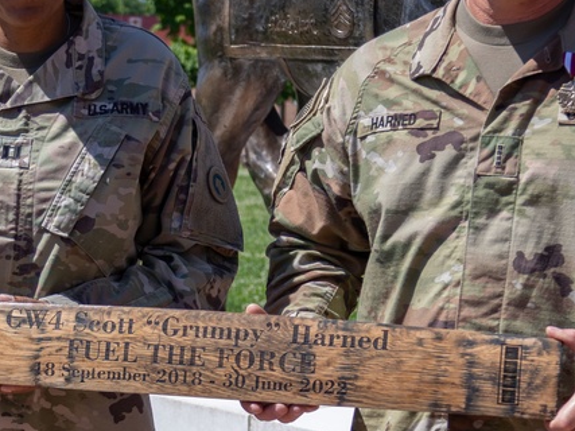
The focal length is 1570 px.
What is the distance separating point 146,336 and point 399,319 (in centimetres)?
46

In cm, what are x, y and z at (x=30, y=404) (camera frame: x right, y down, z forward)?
(-51, 37, 308)

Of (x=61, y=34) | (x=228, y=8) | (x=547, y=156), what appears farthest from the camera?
(x=228, y=8)

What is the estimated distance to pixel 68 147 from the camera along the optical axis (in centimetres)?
313

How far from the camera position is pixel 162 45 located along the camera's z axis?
334 cm

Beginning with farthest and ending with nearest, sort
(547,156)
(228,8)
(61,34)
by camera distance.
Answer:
(228,8)
(61,34)
(547,156)

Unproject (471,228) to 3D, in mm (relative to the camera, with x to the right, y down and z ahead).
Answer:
(325, 23, 2767)

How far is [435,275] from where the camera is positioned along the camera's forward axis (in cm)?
281

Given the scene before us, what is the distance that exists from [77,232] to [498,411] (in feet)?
3.13

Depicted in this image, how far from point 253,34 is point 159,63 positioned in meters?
3.75

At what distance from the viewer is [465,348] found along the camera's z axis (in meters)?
2.63

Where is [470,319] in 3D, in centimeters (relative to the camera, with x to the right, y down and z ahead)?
(32, 18, 276)

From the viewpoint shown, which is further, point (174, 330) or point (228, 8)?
point (228, 8)

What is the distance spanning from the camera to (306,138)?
3012 millimetres

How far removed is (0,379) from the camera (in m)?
2.87

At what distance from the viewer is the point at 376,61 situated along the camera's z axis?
2960mm

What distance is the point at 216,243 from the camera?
324 cm

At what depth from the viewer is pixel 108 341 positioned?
2826mm

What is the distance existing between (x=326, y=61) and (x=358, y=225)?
3719 millimetres

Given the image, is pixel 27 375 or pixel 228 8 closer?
pixel 27 375

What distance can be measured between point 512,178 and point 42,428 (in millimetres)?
1047

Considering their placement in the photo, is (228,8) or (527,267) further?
(228,8)

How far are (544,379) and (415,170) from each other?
1.50 ft
